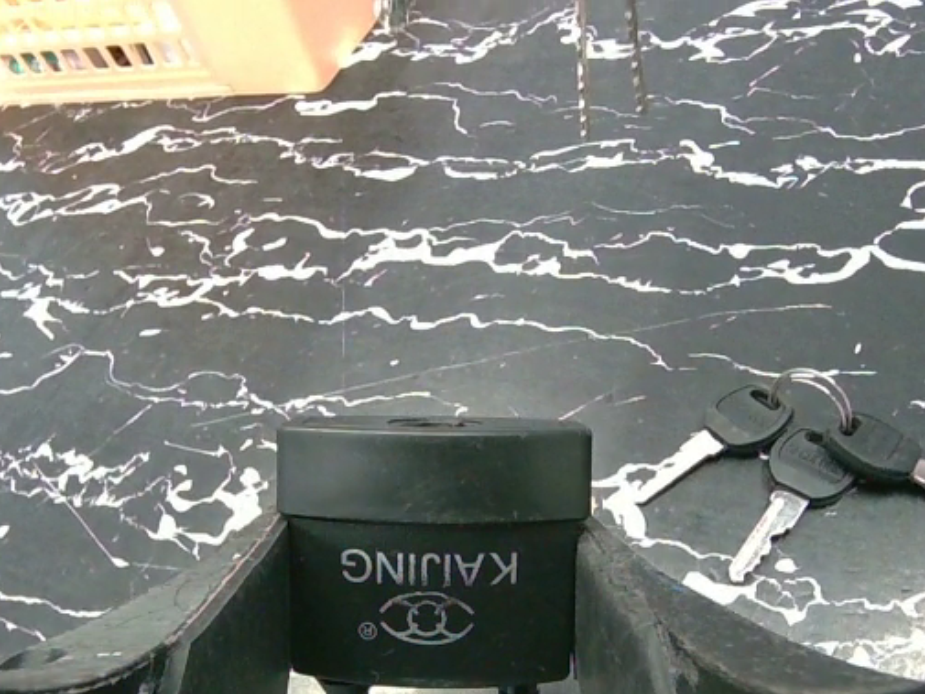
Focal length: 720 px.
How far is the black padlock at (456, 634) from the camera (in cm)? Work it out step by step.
Actual size ~ 5.0 cm
Endpoints: (291, 633), (571, 636)
Size in pixels = sqrt((571 - 291)**2 + (636 - 633)**2) = 280 px
Distance = focal length * actual size / size in pixels = 720 * 5.0 / 280 = 12.9 cm
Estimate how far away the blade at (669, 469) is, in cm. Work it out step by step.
Actual size ~ 2.8 cm
Endpoints: (638, 491), (715, 438)
Size in pixels = sqrt((715 - 638)**2 + (491 - 438)**2) = 93 px
Distance = focal length * actual size / size in pixels = 720 * 2.8 / 93 = 21.7 cm
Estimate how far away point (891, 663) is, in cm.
17.0
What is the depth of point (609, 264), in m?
0.269
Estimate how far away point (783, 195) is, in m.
0.267
